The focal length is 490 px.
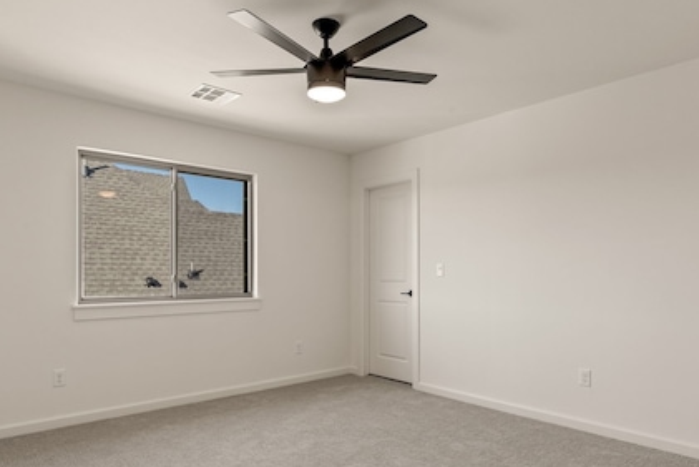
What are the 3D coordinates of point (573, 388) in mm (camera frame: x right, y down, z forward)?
(1680, 1162, 3533)

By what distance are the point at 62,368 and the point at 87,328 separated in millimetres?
334

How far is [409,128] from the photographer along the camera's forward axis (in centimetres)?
463

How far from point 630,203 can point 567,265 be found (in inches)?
24.0

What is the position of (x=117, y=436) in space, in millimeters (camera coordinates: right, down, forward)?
(-1644, 1440, 3366)

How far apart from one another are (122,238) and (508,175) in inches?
129

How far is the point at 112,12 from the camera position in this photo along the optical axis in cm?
263

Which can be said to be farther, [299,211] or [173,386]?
[299,211]

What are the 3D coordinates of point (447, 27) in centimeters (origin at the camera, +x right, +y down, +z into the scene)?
(54, -111, 277)

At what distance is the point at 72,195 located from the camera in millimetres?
3791

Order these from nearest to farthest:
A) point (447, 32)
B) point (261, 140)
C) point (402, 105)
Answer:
1. point (447, 32)
2. point (402, 105)
3. point (261, 140)

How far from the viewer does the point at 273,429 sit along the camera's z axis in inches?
137

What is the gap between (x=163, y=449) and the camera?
122 inches

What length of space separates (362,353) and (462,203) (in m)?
2.02

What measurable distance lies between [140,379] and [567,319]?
11.3ft

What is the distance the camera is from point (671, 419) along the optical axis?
302 centimetres

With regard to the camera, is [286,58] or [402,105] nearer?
[286,58]

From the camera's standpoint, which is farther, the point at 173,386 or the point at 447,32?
the point at 173,386

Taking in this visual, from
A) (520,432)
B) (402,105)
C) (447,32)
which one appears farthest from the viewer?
(402,105)

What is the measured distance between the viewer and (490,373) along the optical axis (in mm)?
4088

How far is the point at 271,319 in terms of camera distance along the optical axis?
15.9 ft

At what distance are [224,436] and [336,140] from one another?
3.01 metres

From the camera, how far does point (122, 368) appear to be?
3910mm
